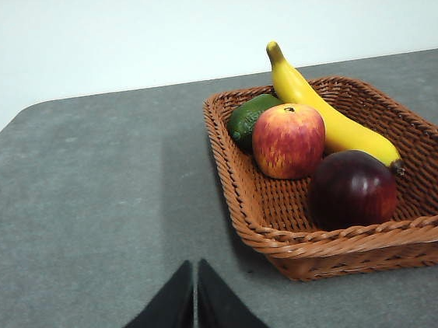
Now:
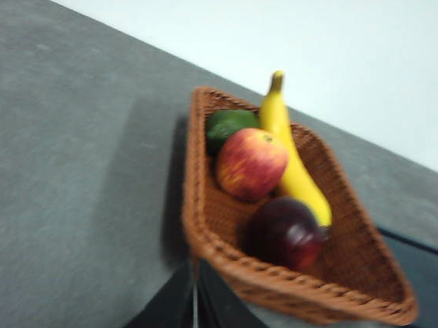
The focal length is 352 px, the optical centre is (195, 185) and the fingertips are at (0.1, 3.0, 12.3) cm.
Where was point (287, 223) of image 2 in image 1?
[344, 179]
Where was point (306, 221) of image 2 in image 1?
[364, 168]
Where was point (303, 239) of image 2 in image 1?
[369, 187]
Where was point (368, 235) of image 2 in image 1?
out of view
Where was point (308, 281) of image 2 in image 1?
[391, 228]
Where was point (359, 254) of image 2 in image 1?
out of view
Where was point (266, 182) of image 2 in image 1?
[310, 150]
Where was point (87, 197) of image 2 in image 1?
[152, 245]
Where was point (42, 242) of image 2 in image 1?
[127, 303]
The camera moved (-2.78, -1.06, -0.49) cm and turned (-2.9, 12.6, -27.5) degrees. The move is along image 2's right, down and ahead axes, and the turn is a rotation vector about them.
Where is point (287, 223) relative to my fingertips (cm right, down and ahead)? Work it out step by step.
In image 1: (344, 179)
Lens distortion: small
Corrected for the turn = (344, 179) rotated by (2.9, -12.6, 27.5) degrees = (253, 210)
Parallax in x = 253 - 287 = -34 px
Pixels from centre = 253 - 195 = 58 px
Depth = (focal length × move right - pixels from centre × move ahead) / parallax = (352 × (-2.78) - 58 × (-0.49)) / (-34) = (-978.56 - (-28.42)) / (-34) = -950.14 / (-34) = 27.9 cm
Right of the camera = (x - centre x) × depth / focal length = (287 - 195) × 27.9 / 352 = 7.3 cm
Down from the camera = (y - centre y) × depth / focal length = (223 - 185) × 27.9 / 352 = 3.0 cm
From the fingertips = (right, down, depth) - fingertips = (7.3, 3.0, 27.9) - (0.1, 3.0, 12.3) = (7.2, 0.0, 15.6) cm
If I closed now, would that point be between the fingertips? no
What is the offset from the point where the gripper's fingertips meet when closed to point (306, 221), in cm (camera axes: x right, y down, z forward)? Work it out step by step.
In image 1: (364, 168)
Lens distortion: small
Corrected for the turn = (364, 168) rotated by (2.9, -12.6, 27.5) degrees = (273, 209)
Parallax in x = 273 - 306 = -33 px
Pixels from centre = 273 - 195 = 78 px
Depth = (focal length × move right - pixels from centre × move ahead) / parallax = (352 × (-2.78) - 78 × (-0.49)) / (-33) = (-978.56 - (-38.22)) / (-33) = -940.34 / (-33) = 28.5 cm
Right of the camera = (x - centre x) × depth / focal length = (306 - 195) × 28.5 / 352 = 9.0 cm
Down from the camera = (y - centre y) × depth / focal length = (221 - 185) × 28.5 / 352 = 2.9 cm
From the fingertips = (right, down, depth) - fingertips = (9.0, 2.9, 28.5) - (0.1, 3.0, 12.3) = (8.9, -0.1, 16.2) cm
If I closed now, would that point be between the fingertips? no
